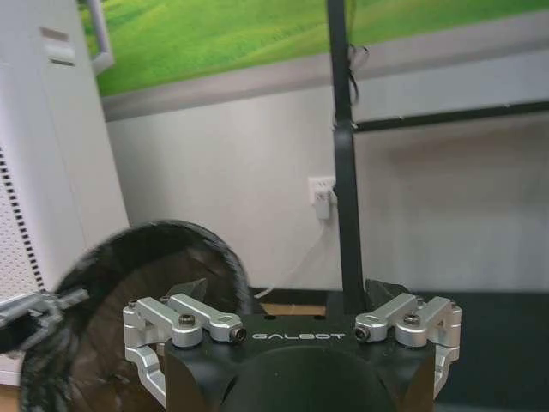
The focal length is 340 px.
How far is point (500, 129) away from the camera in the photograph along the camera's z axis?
834 millimetres

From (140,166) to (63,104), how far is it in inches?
16.93

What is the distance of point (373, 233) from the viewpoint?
3.276ft

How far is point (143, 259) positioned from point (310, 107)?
2.340 ft

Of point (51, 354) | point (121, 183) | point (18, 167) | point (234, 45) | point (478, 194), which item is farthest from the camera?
point (121, 183)

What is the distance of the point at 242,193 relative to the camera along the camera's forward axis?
109.6cm

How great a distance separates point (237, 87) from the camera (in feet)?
3.298

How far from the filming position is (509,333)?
29.45 inches

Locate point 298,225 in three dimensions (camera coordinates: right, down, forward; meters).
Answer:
(0.089, 0.055, 1.068)

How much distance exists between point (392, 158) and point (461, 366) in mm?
526

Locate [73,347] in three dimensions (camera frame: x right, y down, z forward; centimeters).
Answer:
(-21.3, 15.0, 35.7)

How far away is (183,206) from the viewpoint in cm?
117.6

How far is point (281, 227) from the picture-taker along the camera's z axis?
1087 millimetres

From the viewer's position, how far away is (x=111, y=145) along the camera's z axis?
1188mm

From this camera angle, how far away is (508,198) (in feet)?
2.849

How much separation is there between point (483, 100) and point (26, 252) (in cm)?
111.4

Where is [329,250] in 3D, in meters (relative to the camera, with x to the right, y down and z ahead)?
(0.186, 0.133, 1.059)

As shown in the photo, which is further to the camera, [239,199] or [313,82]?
[239,199]

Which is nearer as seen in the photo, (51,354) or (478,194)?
(51,354)

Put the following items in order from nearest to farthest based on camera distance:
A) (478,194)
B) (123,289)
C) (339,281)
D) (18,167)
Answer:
(123,289)
(18,167)
(478,194)
(339,281)

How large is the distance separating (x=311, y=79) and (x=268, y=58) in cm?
14.1

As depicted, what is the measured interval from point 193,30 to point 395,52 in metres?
0.583

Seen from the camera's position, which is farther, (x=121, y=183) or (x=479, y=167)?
(x=121, y=183)
